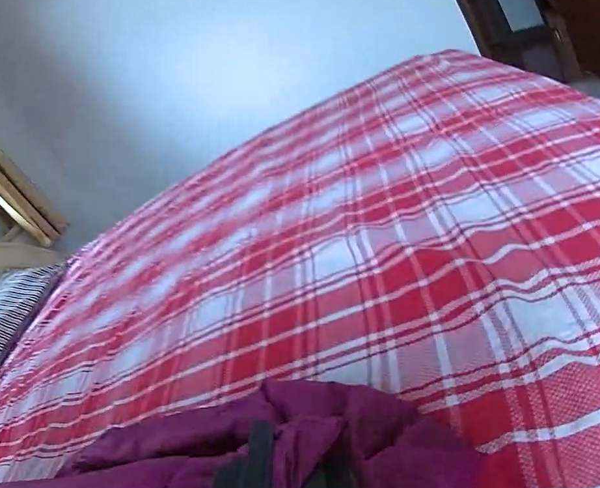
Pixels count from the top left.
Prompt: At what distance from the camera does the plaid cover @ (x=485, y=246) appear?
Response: 32.6 centimetres

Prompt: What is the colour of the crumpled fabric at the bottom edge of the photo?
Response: Purple

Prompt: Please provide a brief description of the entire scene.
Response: A broad surface covered with a red and white plaid cloth fills most of the view, with crumpled purple fabric in the foreground near dark gripper parts. A pale wall or floor area lies beyond it, with wooden pieces and a striped fabric item at the left and dark brown furniture at the upper right.

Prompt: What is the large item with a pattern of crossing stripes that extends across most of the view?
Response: A cloth cover

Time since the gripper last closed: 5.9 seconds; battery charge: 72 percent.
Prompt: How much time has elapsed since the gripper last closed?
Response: The gripper last closed 5.9 seconds ago.

